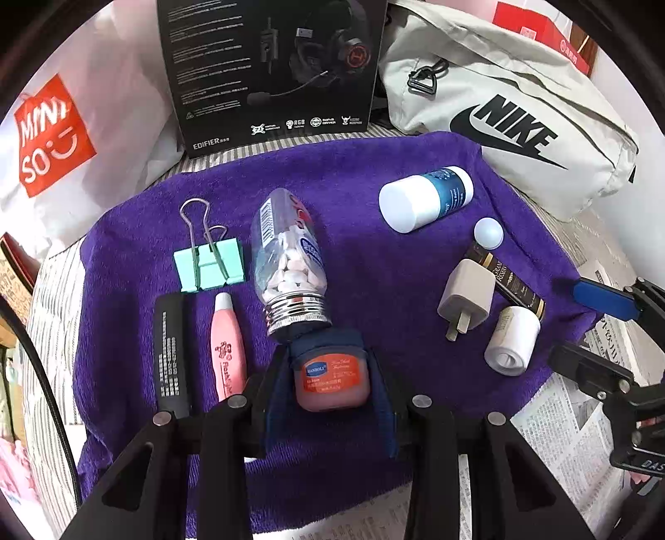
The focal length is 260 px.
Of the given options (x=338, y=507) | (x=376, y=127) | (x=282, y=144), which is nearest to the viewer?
(x=338, y=507)

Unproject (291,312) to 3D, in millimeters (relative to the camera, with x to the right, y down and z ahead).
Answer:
(-16, 11, 109)

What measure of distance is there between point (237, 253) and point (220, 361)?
0.06 m

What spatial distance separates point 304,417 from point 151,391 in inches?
3.49

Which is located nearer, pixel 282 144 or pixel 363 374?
pixel 363 374

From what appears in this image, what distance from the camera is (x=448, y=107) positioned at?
20.2 centimetres

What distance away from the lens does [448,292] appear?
13.2cm

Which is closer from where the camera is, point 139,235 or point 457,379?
point 457,379

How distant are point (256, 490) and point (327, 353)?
0.08 metres

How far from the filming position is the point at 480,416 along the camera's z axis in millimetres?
109

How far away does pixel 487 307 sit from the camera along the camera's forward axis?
4.66 inches

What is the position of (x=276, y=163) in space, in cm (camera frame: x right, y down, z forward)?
(-3.8, -9.1, 16.8)

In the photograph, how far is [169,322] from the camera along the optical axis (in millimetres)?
121

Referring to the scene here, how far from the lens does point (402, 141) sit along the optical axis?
0.19 meters

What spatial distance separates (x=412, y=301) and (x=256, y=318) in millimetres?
91

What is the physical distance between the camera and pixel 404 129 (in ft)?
0.84

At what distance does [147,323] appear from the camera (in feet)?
0.42

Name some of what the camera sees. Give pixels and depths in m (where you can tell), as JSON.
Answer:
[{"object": "small orange jar", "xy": [331, 380], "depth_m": 0.103}, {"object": "pink tube", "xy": [227, 349], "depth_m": 0.115}, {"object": "mint binder clip", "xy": [210, 266], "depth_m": 0.138}, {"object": "black stick", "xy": [171, 357], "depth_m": 0.111}, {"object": "clear pill bottle", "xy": [289, 266]}, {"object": "purple towel", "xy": [374, 249], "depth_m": 0.164}]
